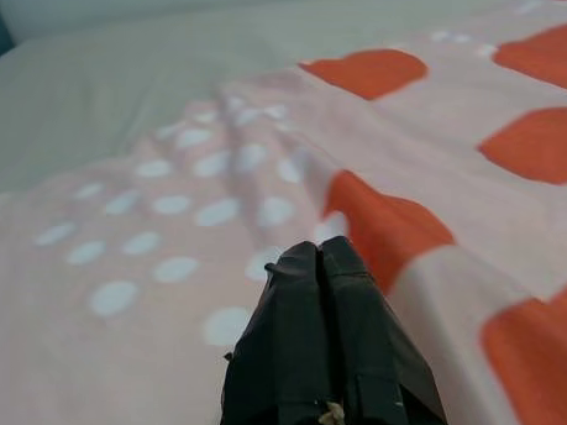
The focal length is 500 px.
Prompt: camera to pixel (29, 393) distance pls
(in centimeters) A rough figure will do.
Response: 14

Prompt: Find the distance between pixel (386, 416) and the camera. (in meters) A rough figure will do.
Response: 0.06

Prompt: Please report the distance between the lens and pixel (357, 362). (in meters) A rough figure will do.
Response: 0.07

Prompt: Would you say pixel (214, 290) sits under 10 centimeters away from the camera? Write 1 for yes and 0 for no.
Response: 0

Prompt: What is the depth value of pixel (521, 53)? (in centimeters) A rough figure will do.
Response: 23

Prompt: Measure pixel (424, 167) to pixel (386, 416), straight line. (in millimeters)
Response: 141

